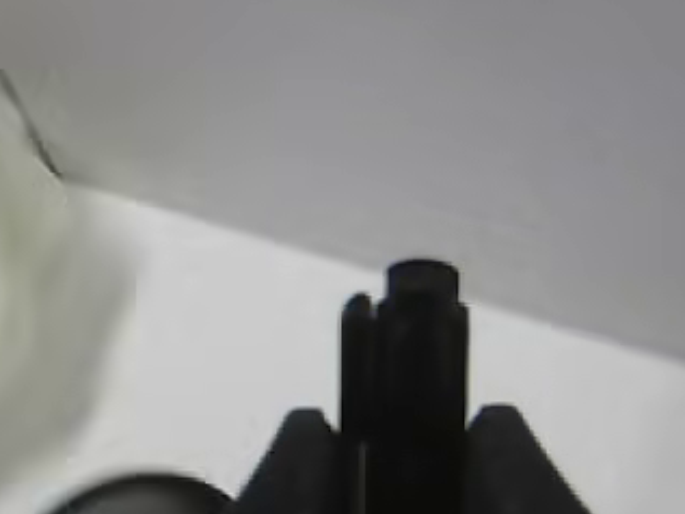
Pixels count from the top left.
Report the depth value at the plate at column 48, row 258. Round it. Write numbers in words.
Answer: Eighteen inches.
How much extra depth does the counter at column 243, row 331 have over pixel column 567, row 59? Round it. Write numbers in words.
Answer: Five inches.
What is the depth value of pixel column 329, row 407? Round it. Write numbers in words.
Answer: Sixteen inches.
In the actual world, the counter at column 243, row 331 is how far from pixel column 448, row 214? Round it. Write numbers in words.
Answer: Four inches.
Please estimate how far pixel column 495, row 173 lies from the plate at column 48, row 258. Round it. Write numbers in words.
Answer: Eight inches.
